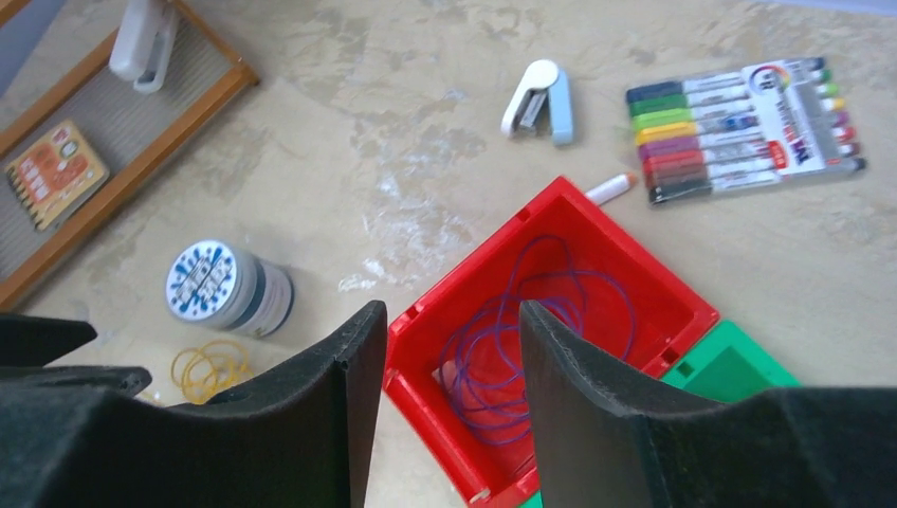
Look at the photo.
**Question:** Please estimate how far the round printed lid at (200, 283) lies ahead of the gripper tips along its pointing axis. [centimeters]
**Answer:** about 10.9cm

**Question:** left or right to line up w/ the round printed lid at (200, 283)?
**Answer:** left

